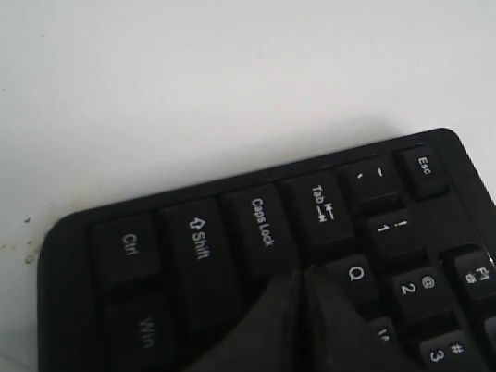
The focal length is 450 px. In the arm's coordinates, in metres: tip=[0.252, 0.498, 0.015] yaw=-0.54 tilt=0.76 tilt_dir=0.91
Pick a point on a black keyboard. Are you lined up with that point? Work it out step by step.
Black keyboard: at (140, 271)
Where the gripper would land if it went straight down: (288, 334)
Offset right in the image ≈ -0.043 m
Offset up in the image ≈ 0.014 m
Image right, in the arm's axes = (cos(yaw), sin(yaw)) = (cos(-0.54), sin(-0.54)) = (0.858, -0.514)
Image up, in the arm's axes = (-sin(yaw), cos(yaw)) = (0.514, 0.858)
Move = offset right * image right + offset up * image up = -0.043 * (0.858, -0.514) + 0.014 * (0.514, 0.858) = (-0.030, 0.034) m
Goal = tip + move = (0.252, 0.498) + (-0.030, 0.034) = (0.222, 0.532) m
Length of the move = sqrt((-0.030)^2 + 0.034^2) = 0.045 m
Lined up (within 0.02 m)? 0.045 >= 0.02, so no
